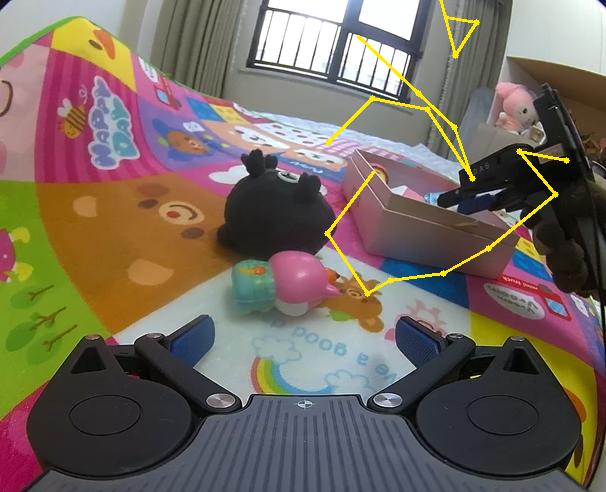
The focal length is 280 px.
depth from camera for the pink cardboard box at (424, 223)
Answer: 10.3 inches.
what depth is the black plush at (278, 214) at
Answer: 7.9 inches.
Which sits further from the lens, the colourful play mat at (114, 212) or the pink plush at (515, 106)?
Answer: The pink plush.
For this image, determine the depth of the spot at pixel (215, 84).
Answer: 66.5 inches.
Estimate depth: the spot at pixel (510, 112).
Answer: 49.2 inches.
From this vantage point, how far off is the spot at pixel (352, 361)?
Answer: 6.1 inches.
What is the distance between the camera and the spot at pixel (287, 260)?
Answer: 7.0 inches.
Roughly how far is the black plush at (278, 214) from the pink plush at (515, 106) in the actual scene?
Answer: 72.6 inches.
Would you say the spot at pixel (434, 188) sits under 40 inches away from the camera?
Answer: Yes.
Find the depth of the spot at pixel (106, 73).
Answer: 10.6 inches.
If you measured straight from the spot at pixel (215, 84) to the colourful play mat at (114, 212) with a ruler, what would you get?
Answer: 75.2 inches.
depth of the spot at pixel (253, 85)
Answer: 72.9 inches.
